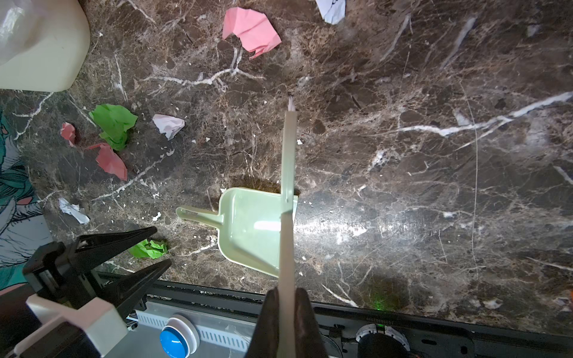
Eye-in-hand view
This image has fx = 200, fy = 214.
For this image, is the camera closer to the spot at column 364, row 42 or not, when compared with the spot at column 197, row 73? Yes.
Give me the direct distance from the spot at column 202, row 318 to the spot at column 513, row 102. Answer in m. 0.552
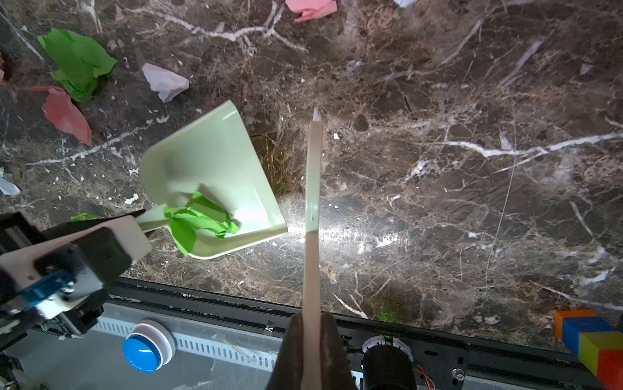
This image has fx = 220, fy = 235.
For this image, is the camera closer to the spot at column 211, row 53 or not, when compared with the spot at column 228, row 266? Yes.
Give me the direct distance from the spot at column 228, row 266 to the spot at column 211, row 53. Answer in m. 0.266
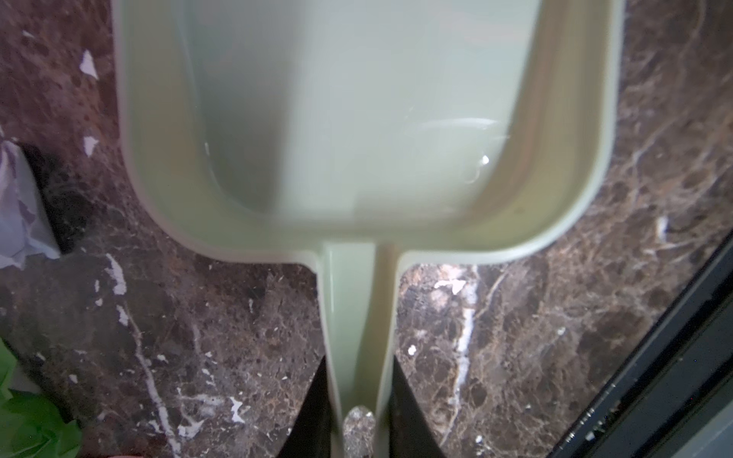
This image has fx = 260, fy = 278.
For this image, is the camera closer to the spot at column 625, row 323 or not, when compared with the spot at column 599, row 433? Yes.
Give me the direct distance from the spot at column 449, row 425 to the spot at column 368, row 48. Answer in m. 0.177
